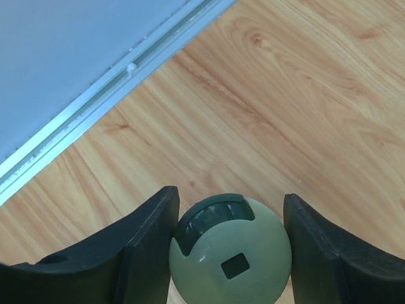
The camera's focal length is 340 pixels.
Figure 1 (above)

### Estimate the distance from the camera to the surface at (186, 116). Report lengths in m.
0.256 metres

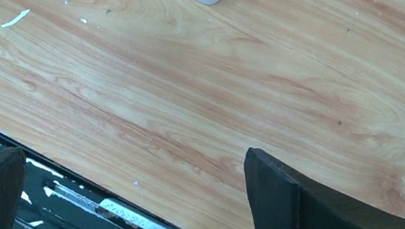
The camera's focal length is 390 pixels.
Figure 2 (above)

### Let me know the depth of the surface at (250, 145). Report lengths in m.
0.363 metres

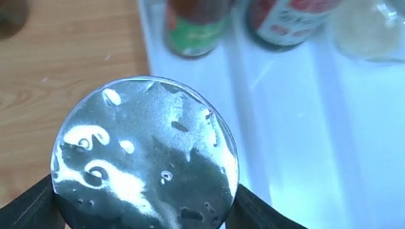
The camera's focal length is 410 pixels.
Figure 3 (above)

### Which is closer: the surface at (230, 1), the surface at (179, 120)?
the surface at (179, 120)

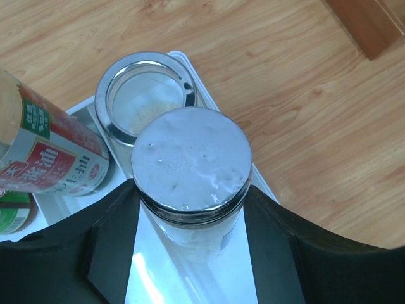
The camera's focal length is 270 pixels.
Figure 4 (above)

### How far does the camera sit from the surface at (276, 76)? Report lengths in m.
0.298 metres

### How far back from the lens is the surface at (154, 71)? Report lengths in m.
0.186 metres

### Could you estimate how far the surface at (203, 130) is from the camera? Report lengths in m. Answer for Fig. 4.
0.127 metres

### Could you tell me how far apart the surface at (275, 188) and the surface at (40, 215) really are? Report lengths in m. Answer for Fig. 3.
0.305 metres

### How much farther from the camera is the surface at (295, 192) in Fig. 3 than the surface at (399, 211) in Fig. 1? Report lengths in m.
0.164 metres

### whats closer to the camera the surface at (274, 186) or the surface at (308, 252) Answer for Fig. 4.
the surface at (308, 252)

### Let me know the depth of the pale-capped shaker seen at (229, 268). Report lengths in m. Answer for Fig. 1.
0.118 metres

